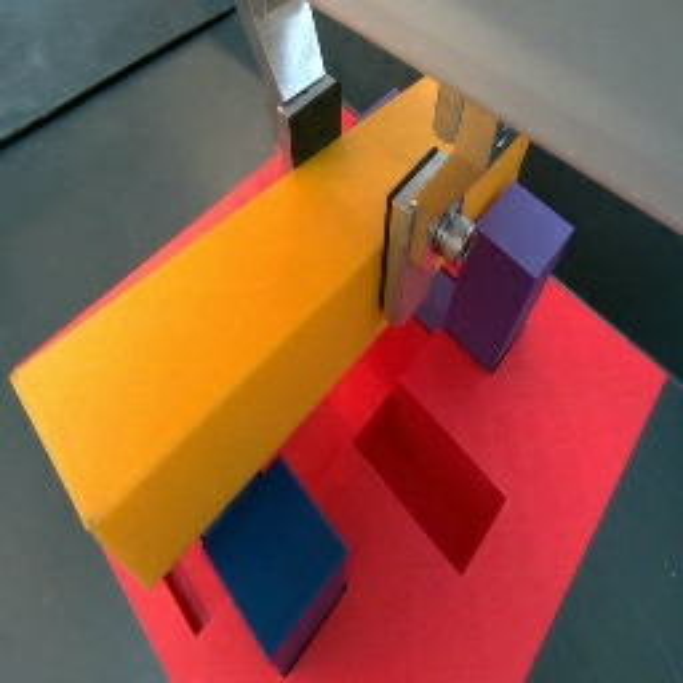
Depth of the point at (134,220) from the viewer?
Somewhere near 31 centimetres.
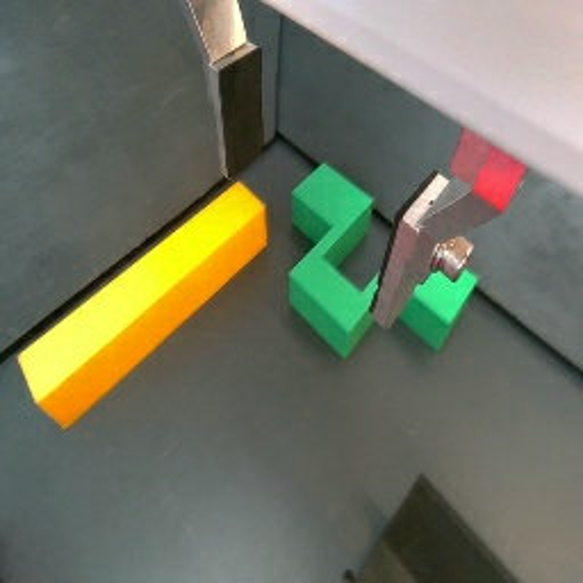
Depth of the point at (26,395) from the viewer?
Somewhere near 27 centimetres.
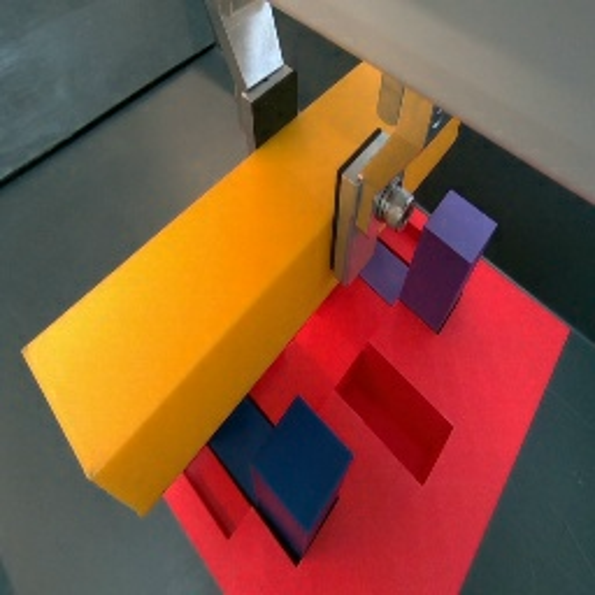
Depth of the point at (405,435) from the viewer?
Somewhere near 25 centimetres.
